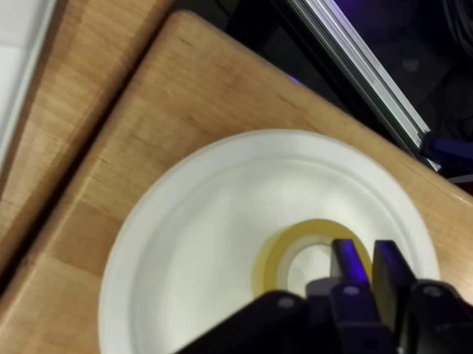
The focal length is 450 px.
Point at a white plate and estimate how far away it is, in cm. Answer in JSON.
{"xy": [272, 178], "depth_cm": 19.9}
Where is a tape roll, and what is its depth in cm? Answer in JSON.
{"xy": [316, 232], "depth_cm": 20.7}
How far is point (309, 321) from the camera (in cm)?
12.0
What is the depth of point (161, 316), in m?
0.186
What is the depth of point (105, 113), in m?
0.199
